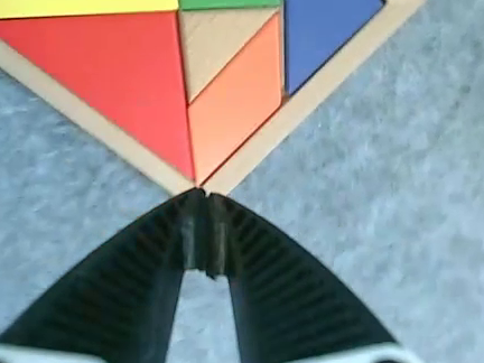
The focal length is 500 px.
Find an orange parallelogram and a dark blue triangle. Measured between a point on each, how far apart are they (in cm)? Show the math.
Orange parallelogram: pixel (243, 103), depth ≈ 18.9 cm
Dark blue triangle: pixel (322, 2), depth ≈ 17.5 cm
Difference across the image ≈ 4.4 cm
Depth difference = 18.9 − 17.5 = 1.4 cm
Distance = √(difference across the image² + depth difference²) = √(4.4² + 1.4²) = 4.6 cm
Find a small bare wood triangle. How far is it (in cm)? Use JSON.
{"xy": [221, 42], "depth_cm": 17.9}
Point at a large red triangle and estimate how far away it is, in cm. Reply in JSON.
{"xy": [103, 75], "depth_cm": 18.3}
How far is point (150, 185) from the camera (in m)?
0.213
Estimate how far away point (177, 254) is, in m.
0.107
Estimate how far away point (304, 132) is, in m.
0.203
